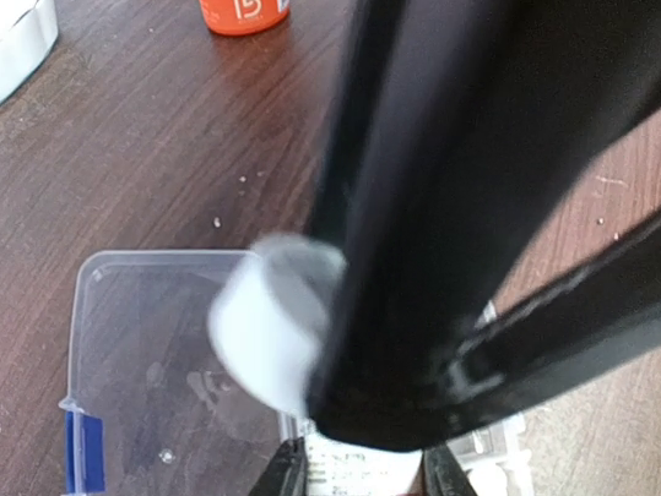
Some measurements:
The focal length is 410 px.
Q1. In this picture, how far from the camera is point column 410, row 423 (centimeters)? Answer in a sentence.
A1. From the viewpoint of this photo, point column 410, row 423 is 4.0 cm away.

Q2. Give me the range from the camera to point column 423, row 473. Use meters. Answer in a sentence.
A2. Point column 423, row 473 lies at roughly 0.078 m from the camera.

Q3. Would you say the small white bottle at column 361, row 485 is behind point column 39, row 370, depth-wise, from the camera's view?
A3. no

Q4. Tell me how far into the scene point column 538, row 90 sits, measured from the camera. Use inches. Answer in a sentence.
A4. The camera sees point column 538, row 90 at a depth of 1.0 in.

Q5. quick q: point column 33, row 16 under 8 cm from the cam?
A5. no

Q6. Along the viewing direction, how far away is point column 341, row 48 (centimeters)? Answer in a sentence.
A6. The depth of point column 341, row 48 is 20.4 cm.

